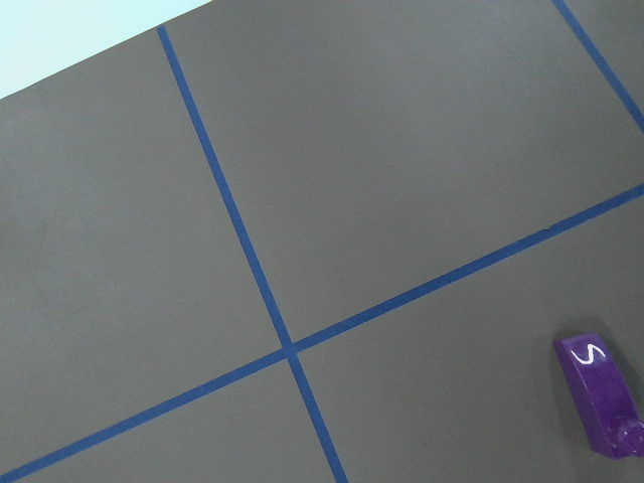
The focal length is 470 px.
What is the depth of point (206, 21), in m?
0.54
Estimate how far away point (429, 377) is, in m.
0.42
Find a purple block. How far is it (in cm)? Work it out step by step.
Pixel: (614, 427)
Edges: (577, 406), (627, 388)
Apparent span = sqrt((627 - 577)^2 + (406 - 388)^2) = 53 px
Actual span: about 4.2 cm
Distance from the camera = focal length * actual span / apparent span = 470 * 4.2 / 53 = 37.2 cm
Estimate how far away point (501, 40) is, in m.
0.49
